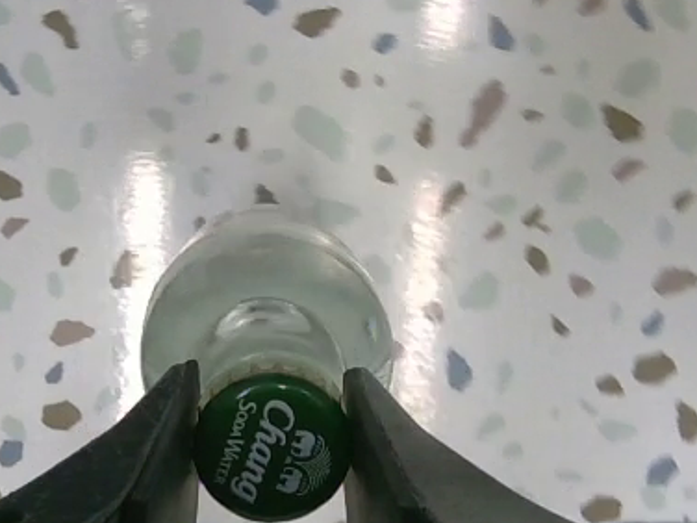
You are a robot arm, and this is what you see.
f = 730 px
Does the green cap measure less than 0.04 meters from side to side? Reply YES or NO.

YES.

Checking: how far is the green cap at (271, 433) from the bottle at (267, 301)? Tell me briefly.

approx 0.052 meters

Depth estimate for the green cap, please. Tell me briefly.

0.117 meters from the camera.

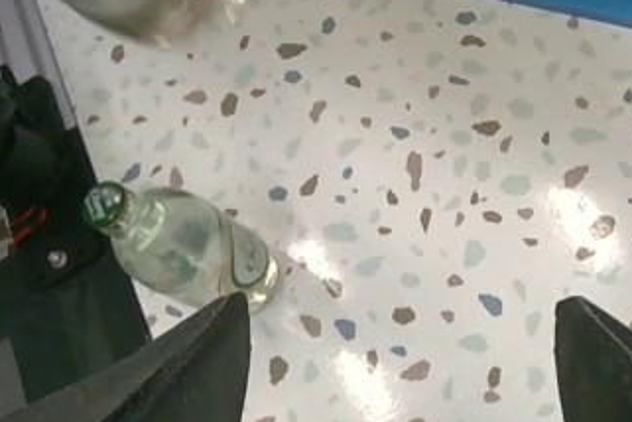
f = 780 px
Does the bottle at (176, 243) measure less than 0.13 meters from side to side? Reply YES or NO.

YES.

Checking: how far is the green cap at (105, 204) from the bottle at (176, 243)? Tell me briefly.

approx 0.049 meters

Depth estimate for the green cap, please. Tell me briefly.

0.421 meters from the camera.

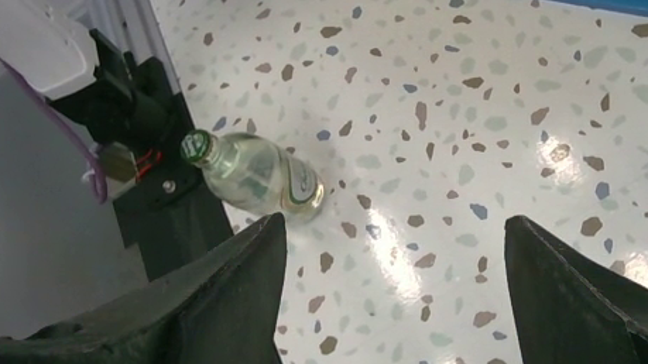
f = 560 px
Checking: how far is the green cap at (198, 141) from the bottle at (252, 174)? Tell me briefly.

approx 0.053 meters

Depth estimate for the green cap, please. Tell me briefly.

0.420 meters from the camera.

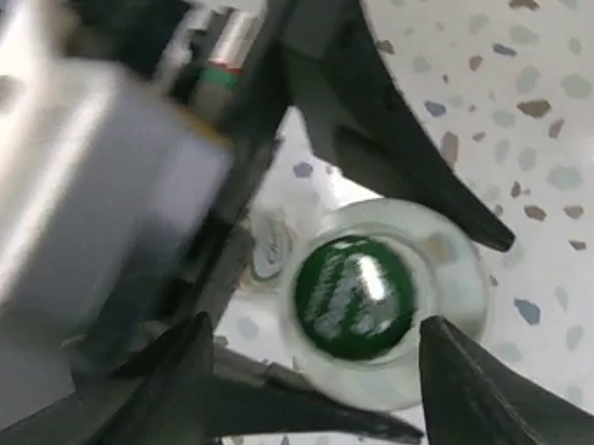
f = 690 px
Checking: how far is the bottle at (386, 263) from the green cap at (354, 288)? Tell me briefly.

approx 0.009 meters

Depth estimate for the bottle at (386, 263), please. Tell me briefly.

0.151 meters from the camera.

